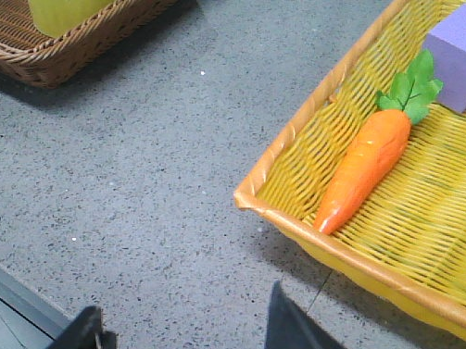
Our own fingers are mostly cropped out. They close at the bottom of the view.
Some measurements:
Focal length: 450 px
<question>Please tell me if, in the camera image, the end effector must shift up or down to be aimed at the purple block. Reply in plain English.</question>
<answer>Needs to go up.</answer>
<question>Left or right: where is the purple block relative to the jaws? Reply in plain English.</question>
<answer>Easy: right.</answer>
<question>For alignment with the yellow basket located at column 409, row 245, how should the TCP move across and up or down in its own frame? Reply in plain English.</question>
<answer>You'd move 16.6 cm to the right and 7.3 cm down.</answer>
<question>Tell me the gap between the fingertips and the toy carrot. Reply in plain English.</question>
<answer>It measures 29.7 cm.</answer>
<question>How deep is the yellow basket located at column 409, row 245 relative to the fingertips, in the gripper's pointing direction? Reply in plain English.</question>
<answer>21.4 cm ahead.</answer>
